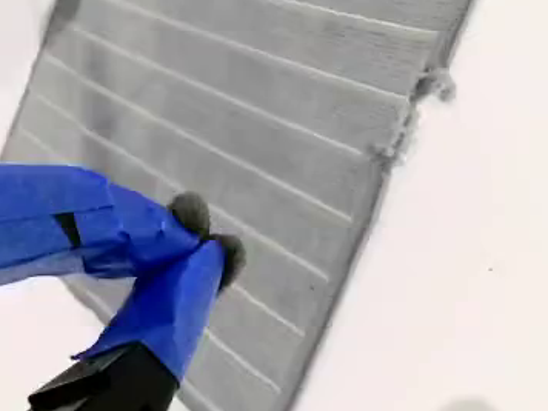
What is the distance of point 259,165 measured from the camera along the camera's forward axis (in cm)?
31.6

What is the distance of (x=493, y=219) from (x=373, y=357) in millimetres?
67

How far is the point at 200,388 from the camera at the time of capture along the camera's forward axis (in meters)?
0.311

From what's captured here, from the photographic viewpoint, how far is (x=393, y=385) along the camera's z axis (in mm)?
252

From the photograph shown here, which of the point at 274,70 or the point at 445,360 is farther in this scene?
the point at 274,70

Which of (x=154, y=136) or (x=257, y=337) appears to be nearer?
(x=257, y=337)

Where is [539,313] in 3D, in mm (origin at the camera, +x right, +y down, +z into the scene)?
(85, 34, 225)

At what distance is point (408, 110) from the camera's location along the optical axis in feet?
0.888

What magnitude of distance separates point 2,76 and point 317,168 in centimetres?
32.4

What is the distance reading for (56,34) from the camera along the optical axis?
473mm

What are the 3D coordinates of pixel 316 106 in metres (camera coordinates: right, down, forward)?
(0.018, -0.043, 0.301)

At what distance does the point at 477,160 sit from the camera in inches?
9.78

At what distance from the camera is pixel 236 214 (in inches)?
12.55

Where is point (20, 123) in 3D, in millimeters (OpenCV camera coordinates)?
(-176, -57, 479)

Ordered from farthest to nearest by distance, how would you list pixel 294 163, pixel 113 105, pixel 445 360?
pixel 113 105 > pixel 294 163 > pixel 445 360

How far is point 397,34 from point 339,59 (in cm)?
2.9

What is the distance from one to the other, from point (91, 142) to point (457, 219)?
242 millimetres

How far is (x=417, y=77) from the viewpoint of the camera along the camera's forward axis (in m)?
0.271

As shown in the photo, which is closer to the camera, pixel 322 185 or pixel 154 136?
pixel 322 185

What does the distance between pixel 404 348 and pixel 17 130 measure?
0.336 meters

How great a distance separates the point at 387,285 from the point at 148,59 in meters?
0.206

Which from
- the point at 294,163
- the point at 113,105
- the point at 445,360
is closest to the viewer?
the point at 445,360

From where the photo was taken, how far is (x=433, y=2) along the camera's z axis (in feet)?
0.893
